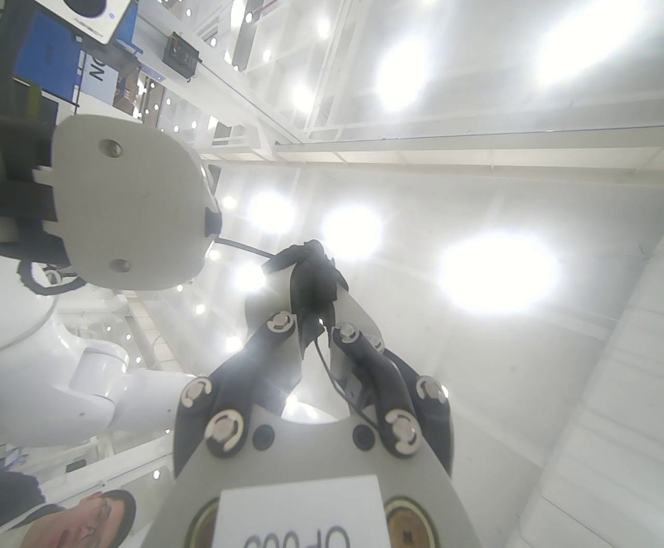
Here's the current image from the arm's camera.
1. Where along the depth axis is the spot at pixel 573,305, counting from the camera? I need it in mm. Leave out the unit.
3713
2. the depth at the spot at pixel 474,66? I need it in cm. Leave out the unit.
350.2
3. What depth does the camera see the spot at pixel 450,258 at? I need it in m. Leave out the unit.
4.208
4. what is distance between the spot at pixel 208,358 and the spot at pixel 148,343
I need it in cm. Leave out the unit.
195.6
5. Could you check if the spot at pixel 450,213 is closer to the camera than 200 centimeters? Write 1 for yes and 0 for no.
0
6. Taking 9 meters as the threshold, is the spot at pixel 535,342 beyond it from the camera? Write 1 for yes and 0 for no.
0
